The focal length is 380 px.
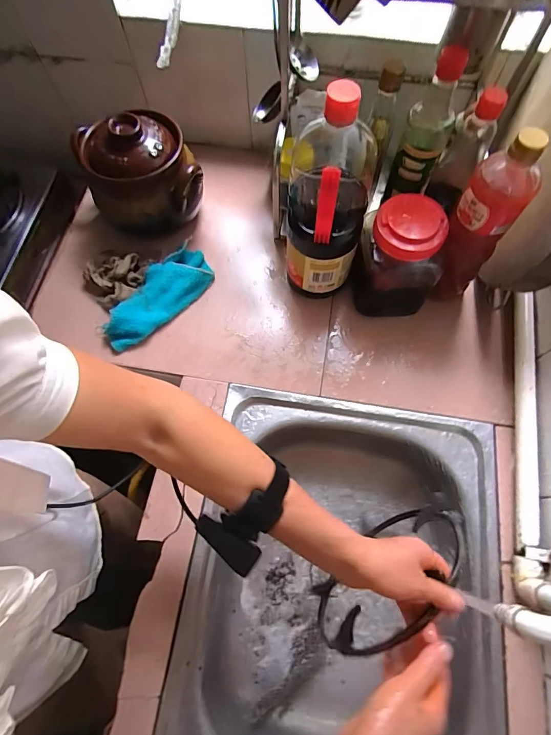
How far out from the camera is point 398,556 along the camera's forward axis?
380 millimetres

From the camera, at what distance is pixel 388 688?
35.1 cm

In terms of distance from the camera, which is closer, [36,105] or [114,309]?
[114,309]

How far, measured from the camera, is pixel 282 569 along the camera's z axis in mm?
610

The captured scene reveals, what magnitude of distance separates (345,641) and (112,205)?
702 millimetres

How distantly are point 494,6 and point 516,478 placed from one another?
0.568 metres

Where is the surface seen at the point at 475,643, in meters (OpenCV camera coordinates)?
(0.252, 0.346, 0.479)

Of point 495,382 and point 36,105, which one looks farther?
point 36,105

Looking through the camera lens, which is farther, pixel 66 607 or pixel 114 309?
pixel 114 309

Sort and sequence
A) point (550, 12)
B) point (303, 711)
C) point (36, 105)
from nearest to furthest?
point (550, 12)
point (303, 711)
point (36, 105)

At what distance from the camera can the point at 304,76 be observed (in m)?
0.597

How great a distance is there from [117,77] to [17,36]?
0.180 m

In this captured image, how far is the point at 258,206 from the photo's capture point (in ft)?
2.429

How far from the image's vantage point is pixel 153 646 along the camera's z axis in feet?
1.513

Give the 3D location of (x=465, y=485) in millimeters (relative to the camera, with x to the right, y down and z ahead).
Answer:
(269, 167, 540)

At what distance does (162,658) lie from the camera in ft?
1.499

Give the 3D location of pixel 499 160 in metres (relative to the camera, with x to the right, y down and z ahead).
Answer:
(0.259, -0.239, 0.442)

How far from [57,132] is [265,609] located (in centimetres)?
103.2

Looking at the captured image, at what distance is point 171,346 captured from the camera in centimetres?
61.8

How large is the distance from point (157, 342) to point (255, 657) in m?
0.499

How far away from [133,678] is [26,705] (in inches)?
4.39

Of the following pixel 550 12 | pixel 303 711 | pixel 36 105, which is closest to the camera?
pixel 550 12

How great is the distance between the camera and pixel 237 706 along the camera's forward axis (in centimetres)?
51.3
